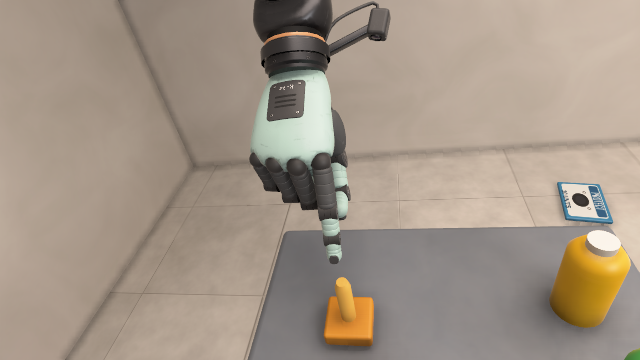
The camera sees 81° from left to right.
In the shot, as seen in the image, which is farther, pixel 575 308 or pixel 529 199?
pixel 529 199

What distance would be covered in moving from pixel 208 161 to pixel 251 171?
284 mm

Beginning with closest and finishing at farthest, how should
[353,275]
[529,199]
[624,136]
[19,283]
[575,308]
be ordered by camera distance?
[575,308]
[353,275]
[19,283]
[529,199]
[624,136]

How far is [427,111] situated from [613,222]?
2.734 feet

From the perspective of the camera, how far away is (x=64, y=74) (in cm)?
135.5

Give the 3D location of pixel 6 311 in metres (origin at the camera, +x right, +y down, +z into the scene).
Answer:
(-0.930, 0.390, 1.123)

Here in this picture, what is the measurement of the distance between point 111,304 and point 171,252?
29.3cm

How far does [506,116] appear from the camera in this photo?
5.649ft

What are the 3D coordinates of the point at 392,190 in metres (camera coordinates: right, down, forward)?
(0.330, 0.048, 1.723)

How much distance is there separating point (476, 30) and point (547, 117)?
1.771ft

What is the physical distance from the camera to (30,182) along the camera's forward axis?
47.75 inches

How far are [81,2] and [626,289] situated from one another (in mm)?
1799

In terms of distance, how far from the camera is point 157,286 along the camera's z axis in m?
1.500

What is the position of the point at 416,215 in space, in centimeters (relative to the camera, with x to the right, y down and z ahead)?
(40.1, 14.8, 157.3)

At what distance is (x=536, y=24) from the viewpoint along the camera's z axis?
1470mm

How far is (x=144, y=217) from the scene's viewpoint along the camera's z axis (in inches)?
68.56

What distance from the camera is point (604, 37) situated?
4.807 ft

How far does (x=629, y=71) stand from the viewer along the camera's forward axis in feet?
5.019

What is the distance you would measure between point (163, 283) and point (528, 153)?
67.22 inches

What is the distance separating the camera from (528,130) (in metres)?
1.750

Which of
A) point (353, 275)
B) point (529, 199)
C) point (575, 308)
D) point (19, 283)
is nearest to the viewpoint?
point (575, 308)

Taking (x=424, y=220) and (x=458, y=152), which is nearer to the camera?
(x=424, y=220)

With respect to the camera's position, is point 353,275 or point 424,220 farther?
point 424,220
